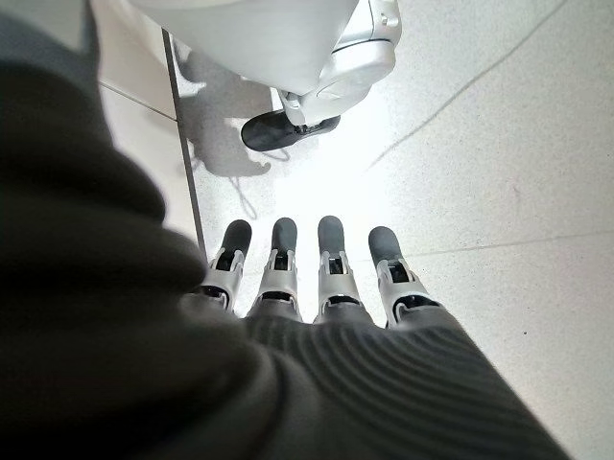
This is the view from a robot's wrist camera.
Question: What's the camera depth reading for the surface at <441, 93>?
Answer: 51.1 centimetres

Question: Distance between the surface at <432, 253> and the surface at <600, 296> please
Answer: 36.2 centimetres

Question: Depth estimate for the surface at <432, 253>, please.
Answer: 55.6 centimetres

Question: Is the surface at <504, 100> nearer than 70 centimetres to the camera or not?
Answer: Yes

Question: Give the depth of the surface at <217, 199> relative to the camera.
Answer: 53.9 centimetres

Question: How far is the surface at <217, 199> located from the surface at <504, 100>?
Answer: 55.1 centimetres

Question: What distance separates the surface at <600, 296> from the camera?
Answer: 56.2 centimetres

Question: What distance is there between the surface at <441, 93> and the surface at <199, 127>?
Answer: 44.0 centimetres

